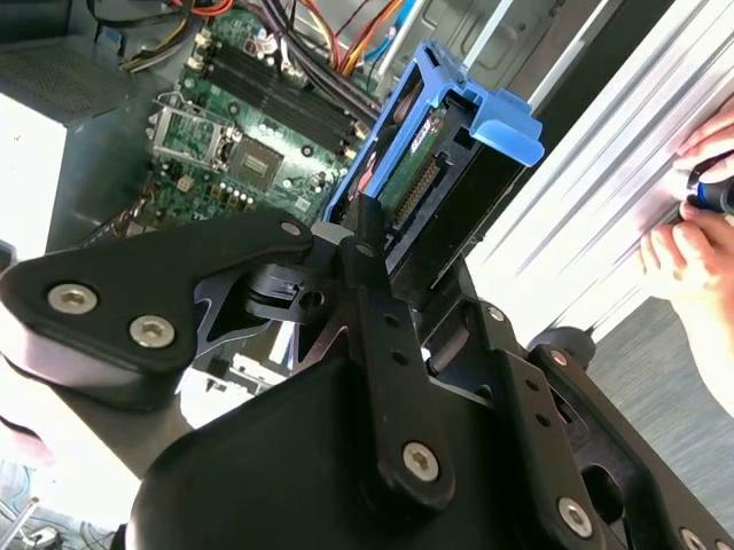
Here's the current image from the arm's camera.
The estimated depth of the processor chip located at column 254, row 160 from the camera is 43.1 cm.
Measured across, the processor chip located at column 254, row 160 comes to 4.3 cm.
